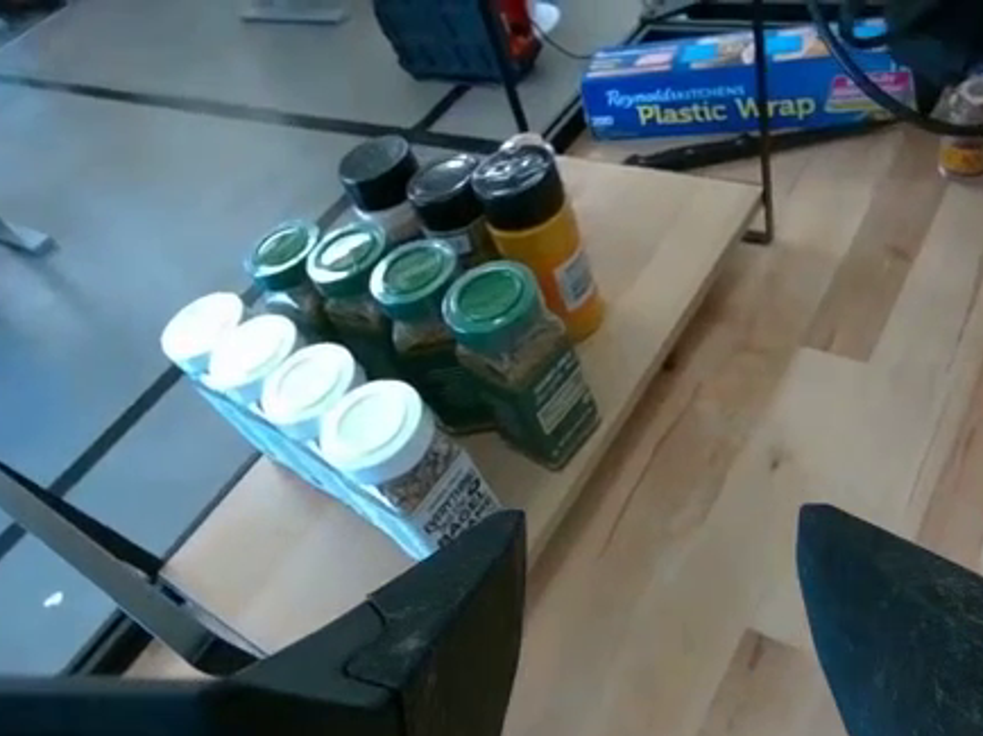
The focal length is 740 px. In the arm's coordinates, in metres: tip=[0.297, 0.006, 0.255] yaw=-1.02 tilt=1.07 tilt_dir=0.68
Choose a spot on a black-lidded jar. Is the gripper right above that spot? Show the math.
Black-lidded jar: pixel (438, 191)
Where the gripper would land: below the image
Offset right in the image ≈ -0.117 m
Offset up in the image ≈ 0.289 m
Image right, in the arm's axes = (cos(yaw), sin(yaw)) = (cos(-1.02), sin(-1.02)) = (0.523, -0.852)
Image up, in the arm's axes = (-sin(yaw), cos(yaw)) = (0.852, 0.523)
Move = offset right × image right + offset up × image up = -0.117 × (0.523, -0.852) + 0.289 × (0.852, 0.523) = (0.185, 0.251) m
New position = tip + move = (0.297, 0.006) + (0.185, 0.251) = (0.482, 0.257) m
Distance to move = √(0.185² + 0.251²) = 0.312 m
Lined up (within 0.02 m)? 0.312 ≥ 0.02, so no
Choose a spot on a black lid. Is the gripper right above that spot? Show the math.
Black lid: pixel (379, 166)
Where the gripper would land: below the image
Offset right in the image ≈ -0.153 m
Offset up in the image ≈ 0.316 m
Image right, in the arm's axes = (cos(yaw), sin(yaw)) = (cos(-1.02), sin(-1.02)) = (0.523, -0.852)
Image up, in the arm's axes = (-sin(yaw), cos(yaw)) = (0.852, 0.523)
Move = offset right × image right + offset up × image up = -0.153 × (0.523, -0.852) + 0.316 × (0.852, 0.523) = (0.189, 0.296) m
New position = tip + move = (0.297, 0.006) + (0.189, 0.296) = (0.486, 0.302) m
Distance to move = √(0.189² + 0.296²) = 0.351 m
Lined up (within 0.02 m)? 0.351 ≥ 0.02, so no
